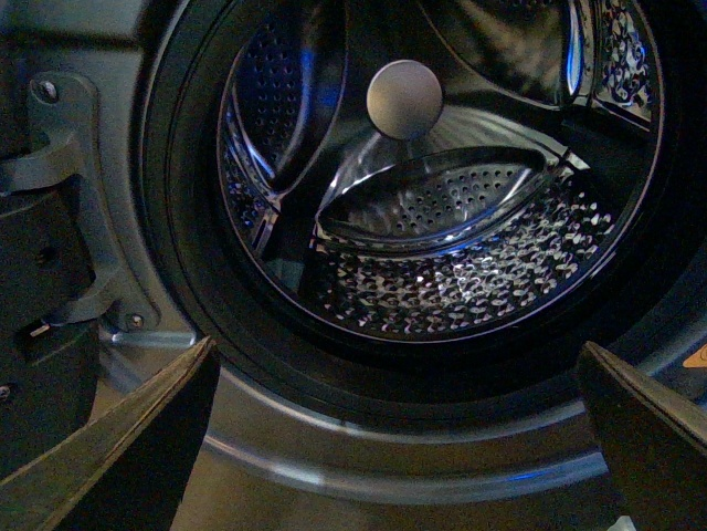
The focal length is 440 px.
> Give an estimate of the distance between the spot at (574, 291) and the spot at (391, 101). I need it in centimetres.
Approximately 38.7 cm.
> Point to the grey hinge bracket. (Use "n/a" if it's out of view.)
(66, 166)
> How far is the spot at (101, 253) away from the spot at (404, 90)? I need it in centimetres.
Approximately 48.9 cm.
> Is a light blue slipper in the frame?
Nope.
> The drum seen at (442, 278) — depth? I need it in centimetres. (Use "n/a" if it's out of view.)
Approximately 65.4 cm.
